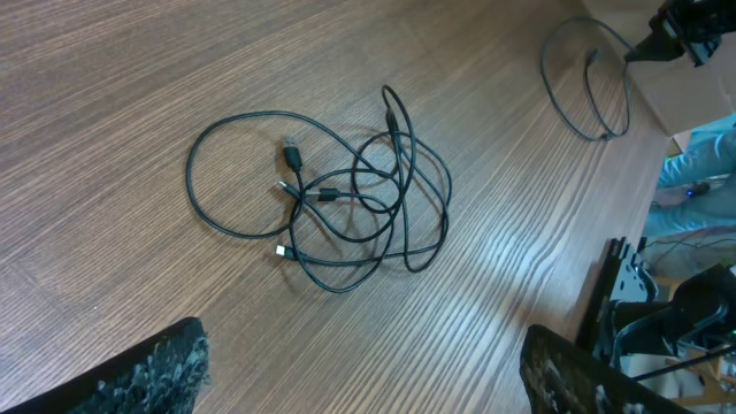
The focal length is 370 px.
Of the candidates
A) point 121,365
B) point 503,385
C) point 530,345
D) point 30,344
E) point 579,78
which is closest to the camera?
point 121,365

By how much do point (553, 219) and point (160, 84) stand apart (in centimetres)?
48.6

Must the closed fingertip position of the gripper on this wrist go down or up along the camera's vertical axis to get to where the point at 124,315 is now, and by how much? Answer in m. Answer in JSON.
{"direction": "down", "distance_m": 0.039}

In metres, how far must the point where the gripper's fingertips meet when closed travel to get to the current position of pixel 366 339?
0.250

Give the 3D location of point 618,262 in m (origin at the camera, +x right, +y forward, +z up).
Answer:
(0.353, 0.523, -0.077)

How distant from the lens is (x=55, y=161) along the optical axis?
0.823 feet

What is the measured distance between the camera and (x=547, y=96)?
0.582 meters

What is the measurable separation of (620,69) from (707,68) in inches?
5.43

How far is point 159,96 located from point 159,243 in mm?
118

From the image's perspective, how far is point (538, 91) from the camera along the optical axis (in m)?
0.573

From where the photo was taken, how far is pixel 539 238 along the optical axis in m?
0.487

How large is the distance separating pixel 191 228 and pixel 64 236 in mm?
77

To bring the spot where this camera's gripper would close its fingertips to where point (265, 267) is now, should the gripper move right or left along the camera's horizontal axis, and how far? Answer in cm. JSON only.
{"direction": "left", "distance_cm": 8.3}

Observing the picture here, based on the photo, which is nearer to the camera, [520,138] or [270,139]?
[270,139]

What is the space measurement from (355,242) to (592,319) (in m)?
0.349

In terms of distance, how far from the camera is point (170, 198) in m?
0.281

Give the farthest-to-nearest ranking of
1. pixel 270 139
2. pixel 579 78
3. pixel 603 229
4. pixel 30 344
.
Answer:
pixel 579 78
pixel 603 229
pixel 270 139
pixel 30 344

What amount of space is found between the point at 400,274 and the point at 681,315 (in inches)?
12.39

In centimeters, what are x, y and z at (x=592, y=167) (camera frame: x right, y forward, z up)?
(36.1, 59.6, 6.6)

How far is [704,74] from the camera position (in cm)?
69.8

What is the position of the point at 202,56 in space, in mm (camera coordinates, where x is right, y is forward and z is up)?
(-143, 320, 131)

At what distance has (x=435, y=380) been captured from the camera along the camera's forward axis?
0.356 meters

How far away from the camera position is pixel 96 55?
27.9cm

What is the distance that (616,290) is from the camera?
49.5cm

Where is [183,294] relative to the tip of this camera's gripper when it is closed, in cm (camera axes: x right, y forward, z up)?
(-13.3, 17.4, -2.9)

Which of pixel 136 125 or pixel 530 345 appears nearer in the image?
pixel 530 345

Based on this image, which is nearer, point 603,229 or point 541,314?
point 541,314
